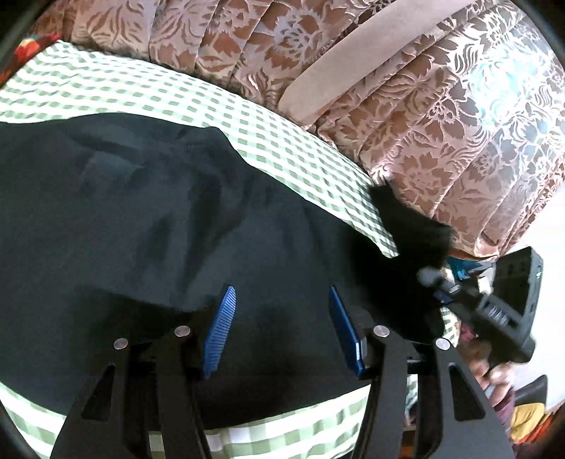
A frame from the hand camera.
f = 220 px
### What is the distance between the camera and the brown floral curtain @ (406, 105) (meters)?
0.373 m

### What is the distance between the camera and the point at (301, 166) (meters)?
0.357 m

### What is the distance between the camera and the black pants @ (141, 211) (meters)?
0.143 m

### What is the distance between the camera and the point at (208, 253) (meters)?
0.167 m

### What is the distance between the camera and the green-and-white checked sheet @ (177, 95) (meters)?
0.250 m

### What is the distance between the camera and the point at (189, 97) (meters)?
0.265 m

